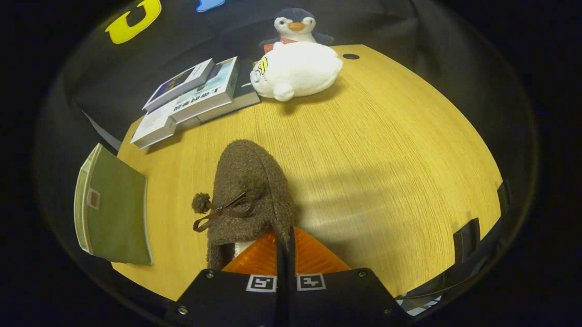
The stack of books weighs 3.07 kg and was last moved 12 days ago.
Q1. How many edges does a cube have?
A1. A cube has 12 edges.

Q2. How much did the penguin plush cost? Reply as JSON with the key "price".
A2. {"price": "can't tell from the photo"}

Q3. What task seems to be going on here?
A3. Picking up or moving a shoe

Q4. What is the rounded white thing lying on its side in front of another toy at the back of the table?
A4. It is a white stuffed animal.

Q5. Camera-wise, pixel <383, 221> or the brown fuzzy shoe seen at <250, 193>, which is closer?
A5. the brown fuzzy shoe seen at <250, 193>

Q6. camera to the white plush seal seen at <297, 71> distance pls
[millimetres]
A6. about 273 mm

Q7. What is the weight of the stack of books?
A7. 3.07 kg

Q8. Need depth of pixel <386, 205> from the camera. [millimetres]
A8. about 205 mm

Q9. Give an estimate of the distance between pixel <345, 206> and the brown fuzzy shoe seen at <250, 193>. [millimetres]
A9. about 136 mm

